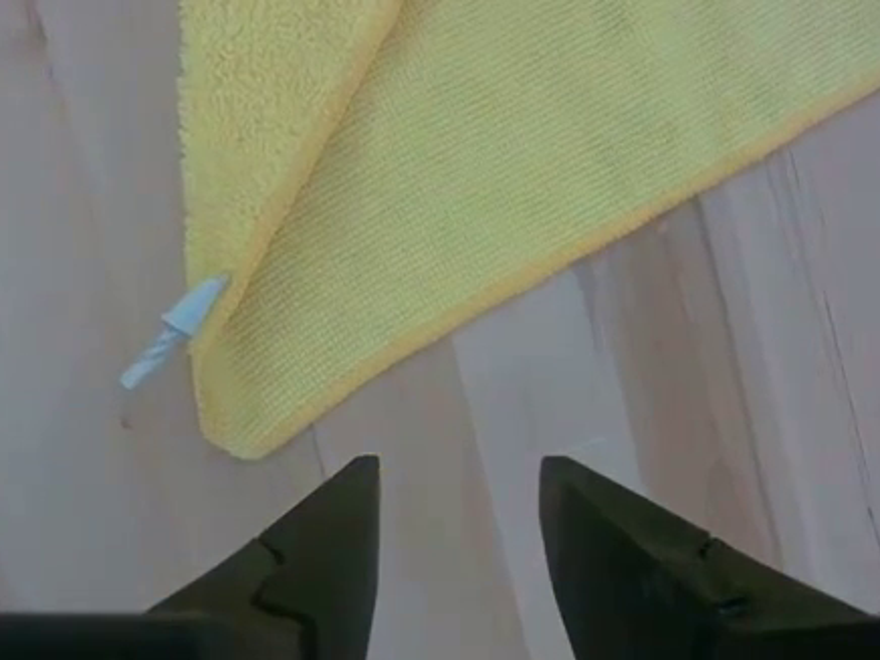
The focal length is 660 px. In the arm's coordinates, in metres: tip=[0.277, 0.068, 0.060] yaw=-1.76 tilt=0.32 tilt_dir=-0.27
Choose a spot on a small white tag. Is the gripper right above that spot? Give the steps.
Small white tag: at (196, 309)
Spot straight below the gripper: (431, 421)
Offset right in the picture ≈ -0.065 m
Offset up in the picture ≈ 0.031 m
Picture right, in the arm's axes = (cos(yaw), sin(yaw)) = (cos(-1.76), sin(-1.76)) = (-0.188, -0.982)
Picture up, in the arm's axes = (-sin(yaw), cos(yaw)) = (0.982, -0.188)
Move = offset right × picture right + offset up × picture up = -0.065 × (-0.188, -0.982) + 0.031 × (0.982, -0.188) = (0.043, 0.058) m
Goal = tip + move = (0.277, 0.068) + (0.043, 0.058) = (0.320, 0.126) m
Length of the move = √(0.043² + 0.058²) = 0.072 m
Lined up (within 0.02 m)? 0.072 ≥ 0.02, so no
